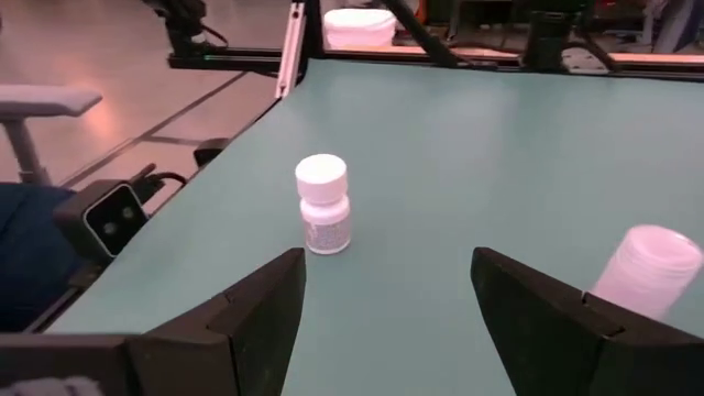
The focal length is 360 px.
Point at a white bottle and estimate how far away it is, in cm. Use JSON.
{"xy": [321, 169], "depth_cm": 23.4}
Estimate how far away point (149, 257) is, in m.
0.263
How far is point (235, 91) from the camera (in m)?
2.806
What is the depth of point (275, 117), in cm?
45.3
